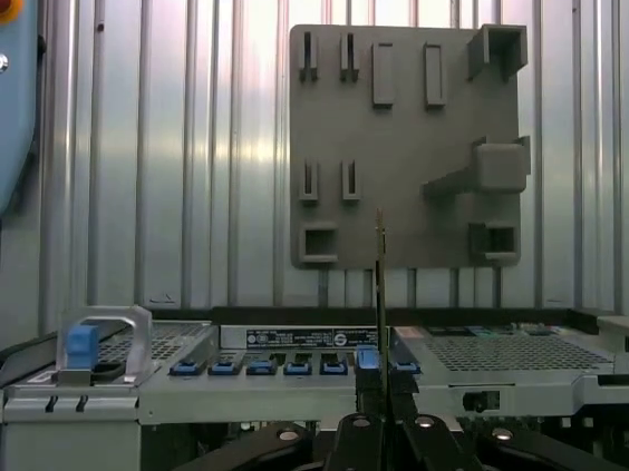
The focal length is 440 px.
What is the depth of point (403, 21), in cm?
40.4
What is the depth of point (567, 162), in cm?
41.3
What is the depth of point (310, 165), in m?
0.374
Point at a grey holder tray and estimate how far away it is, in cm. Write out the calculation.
Location: (405, 111)
Edge pixels: (408, 28), (410, 267)
Span in pixels = sqrt((410 - 408)^2 + (267 - 28)^2) = 239 px
Real span ≈ 21.4 cm
Depth = focal length * real span / span in pixels = 440 * 21.4 / 239 = 39.4 cm
